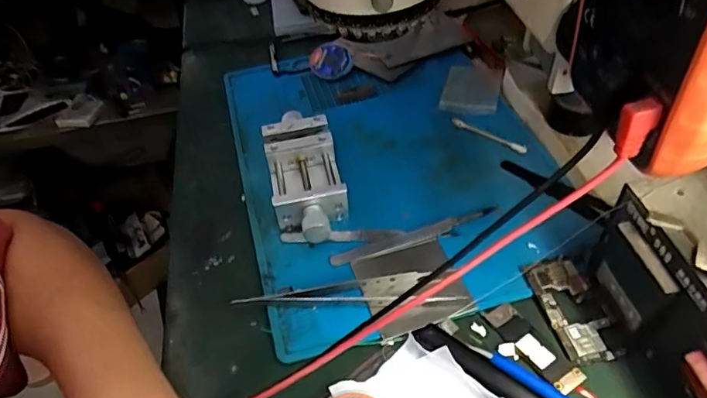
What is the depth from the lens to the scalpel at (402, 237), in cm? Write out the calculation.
Edge pixels: (329, 256), (491, 212)
Real span parallel to the image plane: about 12.5 cm
Span in the image = sqrt((491 - 329)^2 + (256 - 212)^2) = 168 px
Focal length: about 510 px
Depth = focal length * real span / span in the image = 510 * 12.5 / 168 = 37.9 cm
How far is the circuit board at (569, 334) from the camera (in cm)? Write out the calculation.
Edge pixels: (544, 261), (602, 360)
Real span parallel to the image plane: about 7.3 cm
Span in the image = sqrt((602 - 544)^2 + (360 - 261)^2) = 115 px
Depth = focal length * real span / span in the image = 510 * 7.3 / 115 = 32.4 cm
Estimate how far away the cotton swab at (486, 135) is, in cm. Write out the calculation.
Edge pixels: (451, 120), (526, 151)
Real span parallel to the image plane: about 7.0 cm
Span in the image = sqrt((526 - 451)^2 + (151 - 120)^2) = 81 px
Depth = focal length * real span / span in the image = 510 * 7.0 / 81 = 44.1 cm
